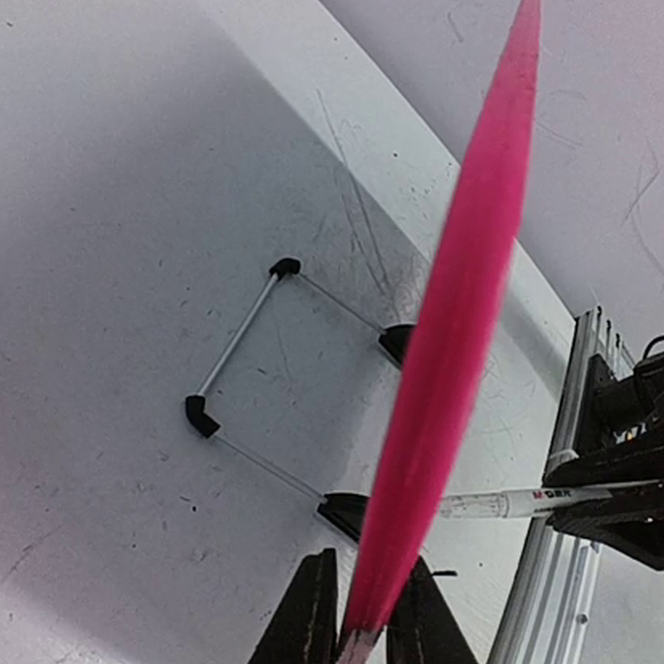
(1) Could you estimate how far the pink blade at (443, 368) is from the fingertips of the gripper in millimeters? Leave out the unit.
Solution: 70
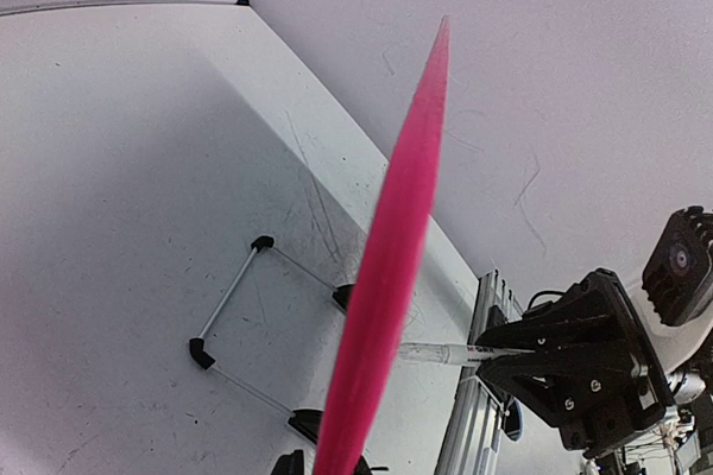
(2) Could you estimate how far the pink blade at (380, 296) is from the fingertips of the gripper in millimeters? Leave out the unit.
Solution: 72
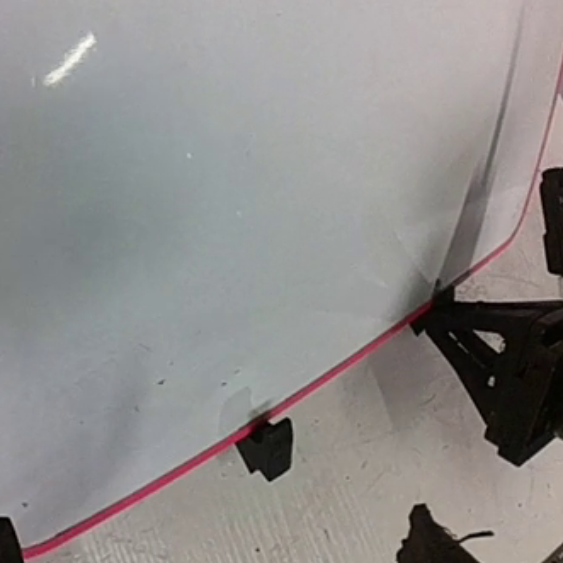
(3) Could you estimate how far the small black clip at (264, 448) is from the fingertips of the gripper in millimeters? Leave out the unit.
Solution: 155
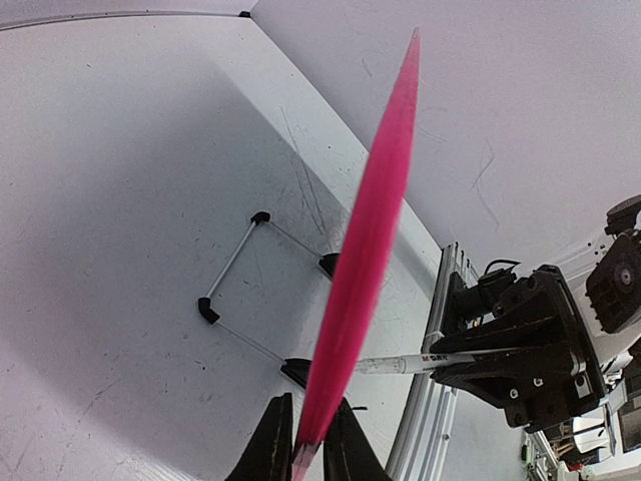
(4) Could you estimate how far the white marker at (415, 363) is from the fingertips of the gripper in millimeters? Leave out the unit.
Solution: 83
